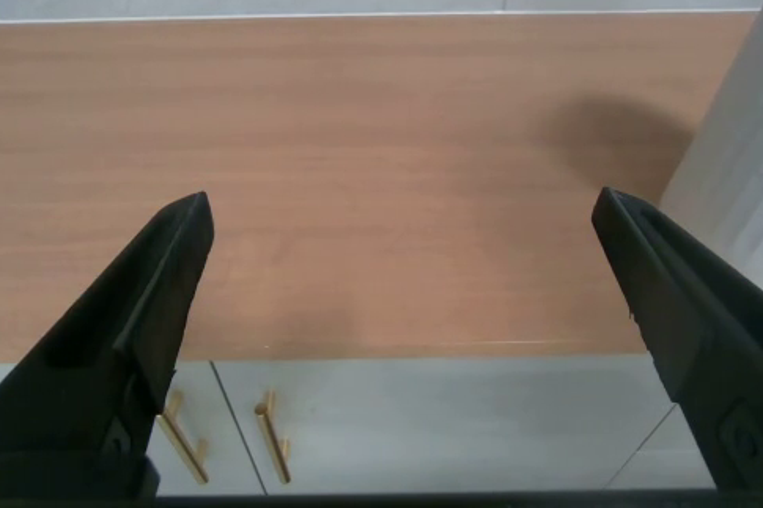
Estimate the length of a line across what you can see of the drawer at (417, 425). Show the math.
True span ~ 40.6 cm
Endpoints: (240, 428), (657, 422)
Span in pixels = sqrt((657 - 240)**2 + (428 - 422)**2) = 417 px
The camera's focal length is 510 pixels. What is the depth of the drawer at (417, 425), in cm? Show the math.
Depth = focal length * true span / span in pixels = 510 * 40.6 / 417 = 49.7 cm
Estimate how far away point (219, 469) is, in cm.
54.4
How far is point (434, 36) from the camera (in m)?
0.758
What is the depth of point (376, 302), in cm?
38.8
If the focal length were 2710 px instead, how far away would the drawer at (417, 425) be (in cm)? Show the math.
Depth = focal length * true span / span in pixels = 2710 * 40.6 / 417 = 263.9 cm
